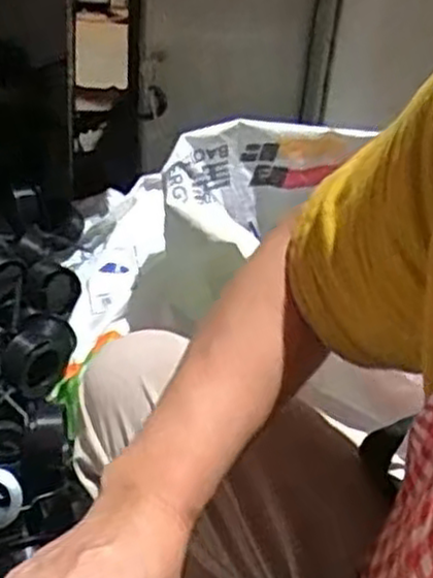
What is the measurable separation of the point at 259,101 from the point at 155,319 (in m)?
0.460

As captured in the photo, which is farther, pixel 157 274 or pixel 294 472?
pixel 157 274

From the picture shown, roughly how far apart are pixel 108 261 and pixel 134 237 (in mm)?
47

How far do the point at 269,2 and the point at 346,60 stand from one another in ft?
0.789

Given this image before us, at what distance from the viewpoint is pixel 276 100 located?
1.173m

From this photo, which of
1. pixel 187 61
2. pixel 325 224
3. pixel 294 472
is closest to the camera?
pixel 325 224

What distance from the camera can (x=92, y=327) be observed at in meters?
0.831

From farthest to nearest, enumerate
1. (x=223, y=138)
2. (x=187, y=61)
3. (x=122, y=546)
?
(x=187, y=61)
(x=223, y=138)
(x=122, y=546)

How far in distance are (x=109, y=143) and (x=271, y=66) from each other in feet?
1.428

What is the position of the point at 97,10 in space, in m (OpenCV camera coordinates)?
(-0.414, -0.962, 2.788)

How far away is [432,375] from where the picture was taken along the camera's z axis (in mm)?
325

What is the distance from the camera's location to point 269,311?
0.429 m

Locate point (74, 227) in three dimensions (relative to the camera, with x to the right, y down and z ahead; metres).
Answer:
(-0.172, -0.073, 0.952)

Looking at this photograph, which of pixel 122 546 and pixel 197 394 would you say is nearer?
pixel 122 546

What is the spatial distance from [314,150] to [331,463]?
0.421 m

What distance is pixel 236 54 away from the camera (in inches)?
42.96

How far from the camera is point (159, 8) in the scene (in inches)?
38.06

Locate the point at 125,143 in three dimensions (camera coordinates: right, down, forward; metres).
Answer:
(-0.174, -0.274, 1.506)

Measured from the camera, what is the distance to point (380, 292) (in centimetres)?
35.8

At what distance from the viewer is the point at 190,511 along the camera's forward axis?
378 mm

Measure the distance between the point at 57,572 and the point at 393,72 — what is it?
0.739 m

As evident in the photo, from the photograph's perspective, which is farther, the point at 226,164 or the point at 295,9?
the point at 295,9

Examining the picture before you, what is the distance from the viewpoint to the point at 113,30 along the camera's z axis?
8.749 ft
